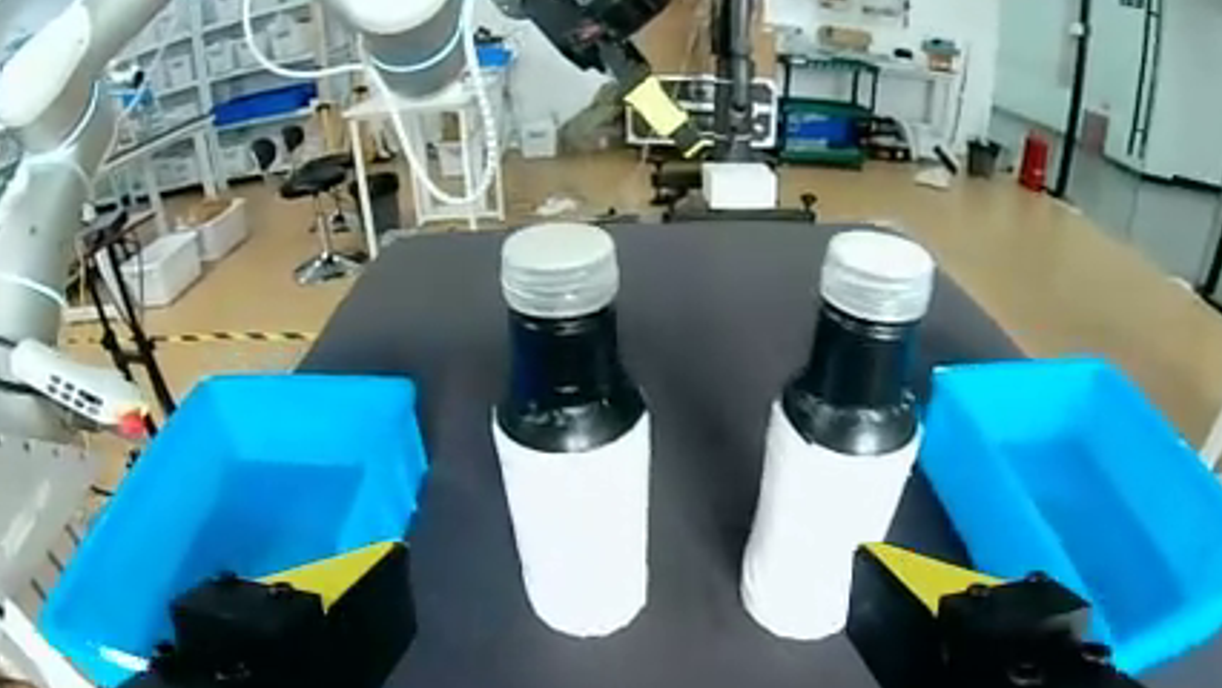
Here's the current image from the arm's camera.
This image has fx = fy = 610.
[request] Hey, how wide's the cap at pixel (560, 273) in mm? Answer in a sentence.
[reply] In reality, the cap at pixel (560, 273) is 38 mm wide.
